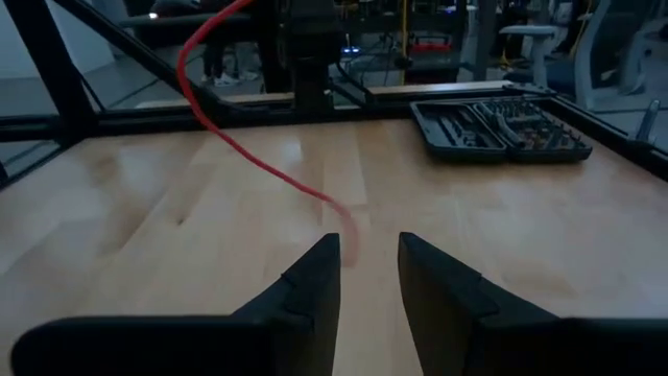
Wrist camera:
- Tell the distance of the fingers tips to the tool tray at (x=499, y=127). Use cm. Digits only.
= 37.4
